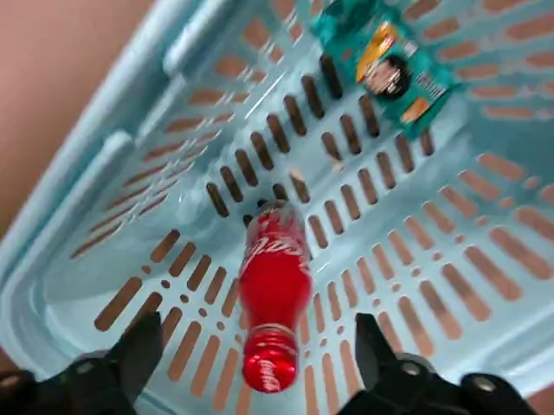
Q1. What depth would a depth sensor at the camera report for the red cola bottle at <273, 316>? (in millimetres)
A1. about 180 mm

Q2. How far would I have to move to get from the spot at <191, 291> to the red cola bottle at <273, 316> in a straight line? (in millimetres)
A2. about 130 mm

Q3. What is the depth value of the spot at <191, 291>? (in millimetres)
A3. about 288 mm

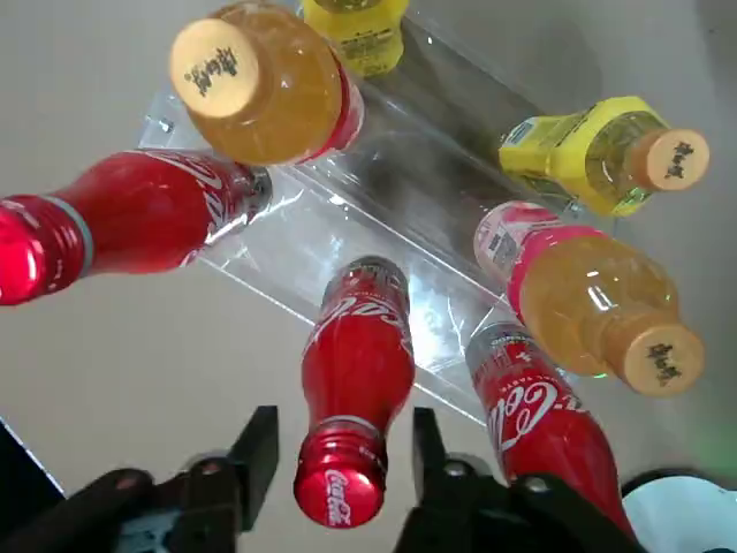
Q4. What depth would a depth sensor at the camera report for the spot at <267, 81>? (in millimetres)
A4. about 145 mm

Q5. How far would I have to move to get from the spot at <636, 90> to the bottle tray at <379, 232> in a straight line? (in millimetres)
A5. about 290 mm

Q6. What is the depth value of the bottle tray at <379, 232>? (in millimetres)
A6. about 298 mm

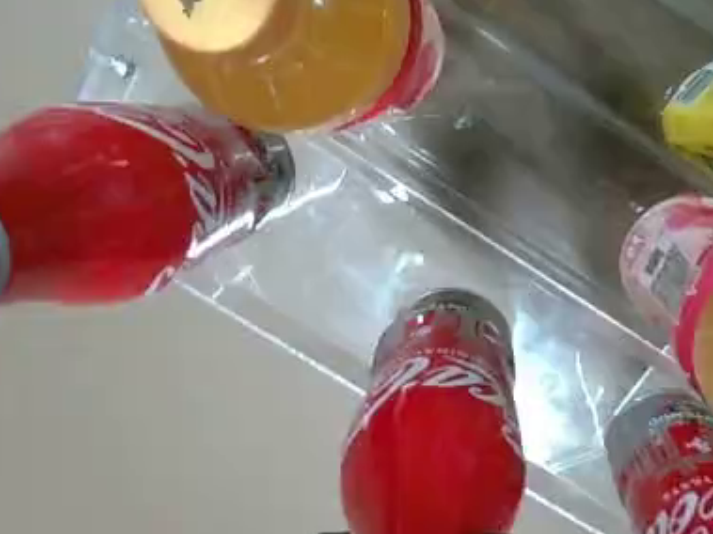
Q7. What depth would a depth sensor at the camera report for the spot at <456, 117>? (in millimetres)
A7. about 433 mm

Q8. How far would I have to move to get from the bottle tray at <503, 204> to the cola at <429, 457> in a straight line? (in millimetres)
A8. about 288 mm

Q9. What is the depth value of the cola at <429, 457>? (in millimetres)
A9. about 173 mm

